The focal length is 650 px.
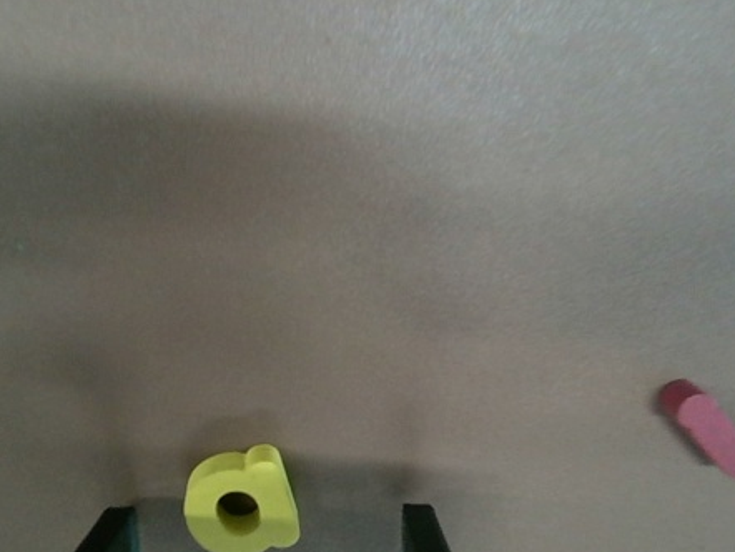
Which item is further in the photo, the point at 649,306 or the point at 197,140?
the point at 649,306

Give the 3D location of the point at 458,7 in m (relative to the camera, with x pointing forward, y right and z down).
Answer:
(0.128, 0.017, -0.052)

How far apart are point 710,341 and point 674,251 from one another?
0.082 feet

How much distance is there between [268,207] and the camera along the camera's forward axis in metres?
0.134

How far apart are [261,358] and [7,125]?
0.071m

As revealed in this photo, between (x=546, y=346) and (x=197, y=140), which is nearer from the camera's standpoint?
(x=197, y=140)

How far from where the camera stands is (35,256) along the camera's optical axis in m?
0.130

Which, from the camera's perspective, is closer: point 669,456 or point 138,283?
point 138,283

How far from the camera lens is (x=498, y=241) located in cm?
14.3

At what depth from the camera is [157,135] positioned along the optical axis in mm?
127

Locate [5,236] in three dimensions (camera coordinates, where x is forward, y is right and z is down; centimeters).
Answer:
(12.8, -7.5, -0.8)

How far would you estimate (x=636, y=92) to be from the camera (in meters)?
0.138

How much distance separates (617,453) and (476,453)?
3.5cm

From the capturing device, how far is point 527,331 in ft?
0.491

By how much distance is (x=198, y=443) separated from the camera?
147 millimetres

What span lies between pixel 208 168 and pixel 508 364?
80 millimetres

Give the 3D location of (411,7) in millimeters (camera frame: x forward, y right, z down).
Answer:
(127, 8, -52)

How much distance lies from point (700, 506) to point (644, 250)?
72mm

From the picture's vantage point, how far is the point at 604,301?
15.0cm

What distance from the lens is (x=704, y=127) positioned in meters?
0.142

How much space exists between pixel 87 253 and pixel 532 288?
0.097 metres
